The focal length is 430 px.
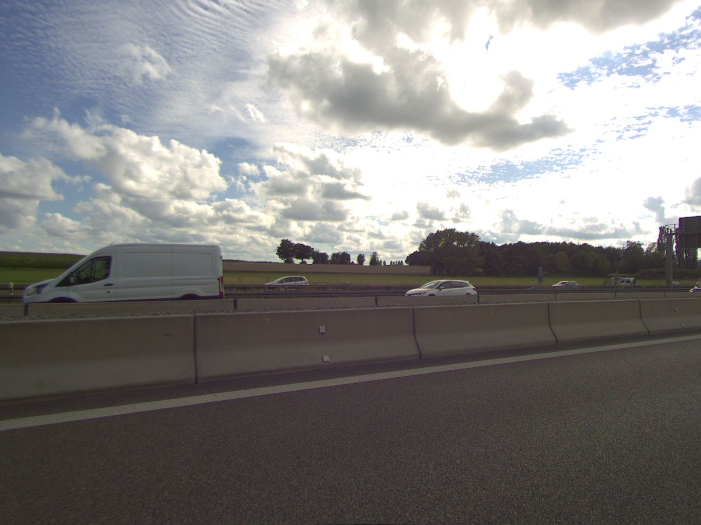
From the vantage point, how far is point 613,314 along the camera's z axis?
10.1m

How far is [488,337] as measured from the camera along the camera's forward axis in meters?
7.97

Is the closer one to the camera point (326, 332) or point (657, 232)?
point (326, 332)

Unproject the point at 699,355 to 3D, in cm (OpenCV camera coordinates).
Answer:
(622, 159, 739)

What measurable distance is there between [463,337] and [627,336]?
447cm

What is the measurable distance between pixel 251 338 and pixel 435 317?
327 centimetres

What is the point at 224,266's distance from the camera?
47.4 feet

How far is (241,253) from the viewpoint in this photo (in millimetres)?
14745

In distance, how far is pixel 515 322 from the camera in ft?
27.9

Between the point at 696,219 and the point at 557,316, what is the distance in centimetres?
5166

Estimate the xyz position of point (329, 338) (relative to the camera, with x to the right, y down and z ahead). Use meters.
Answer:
(-0.31, 1.11, 6.55)

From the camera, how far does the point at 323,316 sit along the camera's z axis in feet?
21.4

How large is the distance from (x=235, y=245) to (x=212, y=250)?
756 mm

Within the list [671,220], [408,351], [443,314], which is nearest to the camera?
[408,351]

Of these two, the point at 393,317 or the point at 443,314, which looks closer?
the point at 393,317

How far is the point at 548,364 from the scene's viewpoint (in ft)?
21.5

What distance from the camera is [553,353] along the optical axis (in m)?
7.47

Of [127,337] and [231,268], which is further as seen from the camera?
[231,268]

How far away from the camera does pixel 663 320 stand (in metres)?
10.9

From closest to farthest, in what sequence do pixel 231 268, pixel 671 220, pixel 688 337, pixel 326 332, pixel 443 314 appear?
pixel 326 332 < pixel 443 314 < pixel 688 337 < pixel 231 268 < pixel 671 220

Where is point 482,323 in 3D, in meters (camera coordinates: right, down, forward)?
(2.51, 1.13, 8.08)

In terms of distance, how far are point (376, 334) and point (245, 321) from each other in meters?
2.14

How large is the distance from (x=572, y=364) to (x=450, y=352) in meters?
1.92
